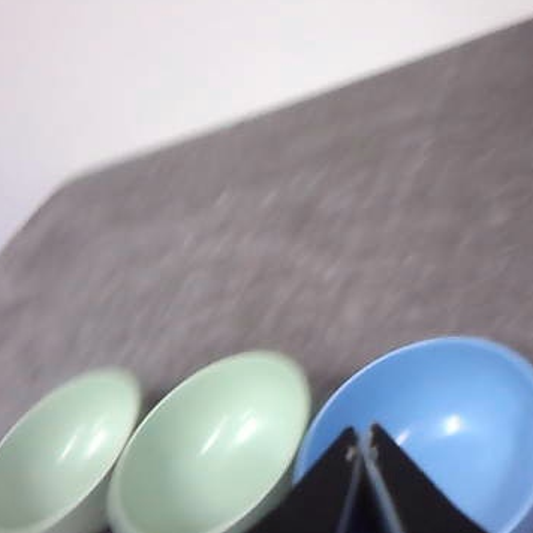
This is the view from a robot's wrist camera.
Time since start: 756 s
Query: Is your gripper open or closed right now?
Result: My gripper looks closed or nearly closed, with its two dark fingertips close together.
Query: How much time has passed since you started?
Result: 756 seconds have passed since I started.
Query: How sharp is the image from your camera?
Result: The image is blurry, especially across the grey surface.
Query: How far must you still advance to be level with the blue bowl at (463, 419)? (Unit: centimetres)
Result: 21.5 cm
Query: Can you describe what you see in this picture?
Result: I see two pale green bowls and a blue bowl in a row along the bottom of the view, with a grey textured surface behind them, a plain whitish area beyond it, and my dark gripper tips at the bottom edge.
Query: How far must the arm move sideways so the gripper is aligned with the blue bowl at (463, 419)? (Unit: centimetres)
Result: 5.6 cm right
